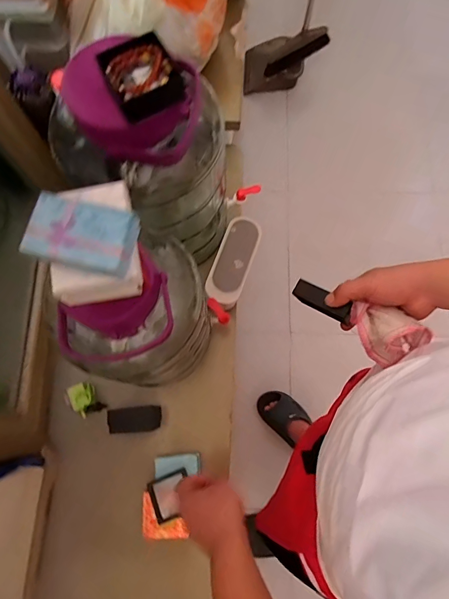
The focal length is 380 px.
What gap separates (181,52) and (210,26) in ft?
0.27

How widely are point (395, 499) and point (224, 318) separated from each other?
47.3 centimetres

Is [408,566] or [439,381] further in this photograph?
[439,381]

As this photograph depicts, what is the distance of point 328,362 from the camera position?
4.468ft

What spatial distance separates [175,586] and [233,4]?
128.0 centimetres

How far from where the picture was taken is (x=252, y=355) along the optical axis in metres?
1.36

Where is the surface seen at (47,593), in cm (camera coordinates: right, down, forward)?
(-30.3, 50.4, 65.1)

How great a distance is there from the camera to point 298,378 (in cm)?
136.3

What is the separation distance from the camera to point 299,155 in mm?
1884

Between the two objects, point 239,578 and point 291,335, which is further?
point 291,335

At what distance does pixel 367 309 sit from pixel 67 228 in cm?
38.2

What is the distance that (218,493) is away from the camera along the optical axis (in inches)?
18.71

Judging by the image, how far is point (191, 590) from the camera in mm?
736

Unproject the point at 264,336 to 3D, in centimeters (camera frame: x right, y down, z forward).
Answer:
(14.3, 13.4, 137.1)

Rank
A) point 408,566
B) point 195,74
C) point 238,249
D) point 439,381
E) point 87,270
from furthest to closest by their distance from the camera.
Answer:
point 238,249, point 195,74, point 87,270, point 439,381, point 408,566

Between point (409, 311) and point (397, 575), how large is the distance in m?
0.34

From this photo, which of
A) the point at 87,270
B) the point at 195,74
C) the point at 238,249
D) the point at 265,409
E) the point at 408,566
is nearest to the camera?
the point at 408,566

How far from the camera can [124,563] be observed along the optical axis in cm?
72.6

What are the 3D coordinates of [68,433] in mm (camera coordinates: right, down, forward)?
(-305, 261, 741)

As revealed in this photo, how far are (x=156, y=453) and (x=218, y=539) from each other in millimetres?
390

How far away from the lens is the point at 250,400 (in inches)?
52.52

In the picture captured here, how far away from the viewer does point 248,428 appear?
1302mm

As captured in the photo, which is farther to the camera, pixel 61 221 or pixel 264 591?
pixel 264 591
